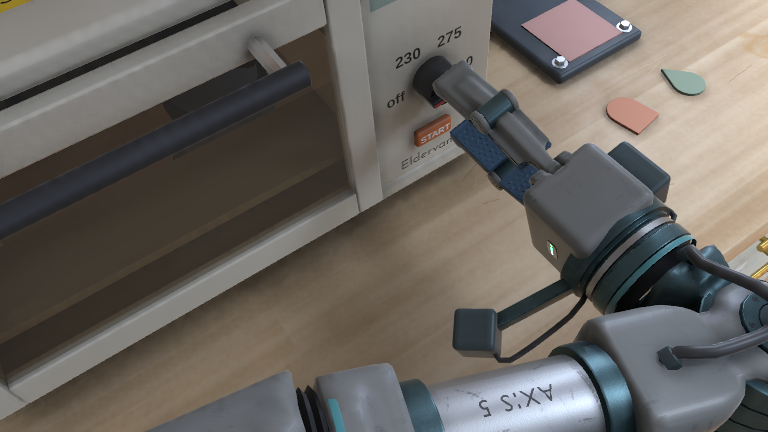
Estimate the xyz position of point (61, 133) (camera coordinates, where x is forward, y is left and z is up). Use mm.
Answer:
(305, 153, 39)

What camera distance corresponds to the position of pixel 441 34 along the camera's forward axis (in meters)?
0.433

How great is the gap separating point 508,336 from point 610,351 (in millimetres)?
193

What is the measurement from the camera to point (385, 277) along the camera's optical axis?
0.510 metres

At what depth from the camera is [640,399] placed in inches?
10.56

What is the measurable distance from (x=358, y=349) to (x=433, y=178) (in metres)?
0.170

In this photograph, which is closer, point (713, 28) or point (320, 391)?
point (320, 391)

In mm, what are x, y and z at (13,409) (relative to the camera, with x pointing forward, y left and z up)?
(420, 242, -126)

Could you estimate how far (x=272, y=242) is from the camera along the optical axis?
0.458 m

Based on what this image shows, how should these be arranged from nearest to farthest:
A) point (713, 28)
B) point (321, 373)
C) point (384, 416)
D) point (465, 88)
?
1. point (384, 416)
2. point (465, 88)
3. point (321, 373)
4. point (713, 28)

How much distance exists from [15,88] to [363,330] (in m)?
0.284

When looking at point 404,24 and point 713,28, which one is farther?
point 713,28

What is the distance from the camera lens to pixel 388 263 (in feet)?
1.697

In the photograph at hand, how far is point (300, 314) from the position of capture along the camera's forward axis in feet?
1.627

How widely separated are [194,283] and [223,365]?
2.90 inches

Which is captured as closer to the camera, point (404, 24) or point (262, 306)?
point (404, 24)

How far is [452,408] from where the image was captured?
0.264m

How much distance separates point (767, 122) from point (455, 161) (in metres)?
0.281

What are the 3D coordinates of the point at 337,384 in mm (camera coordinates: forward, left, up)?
(258, 19, -68)

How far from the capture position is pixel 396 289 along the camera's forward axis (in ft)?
1.650

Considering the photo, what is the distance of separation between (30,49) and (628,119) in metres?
0.481

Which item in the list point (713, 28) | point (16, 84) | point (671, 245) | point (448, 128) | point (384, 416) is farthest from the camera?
point (713, 28)

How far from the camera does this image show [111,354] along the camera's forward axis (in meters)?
0.440
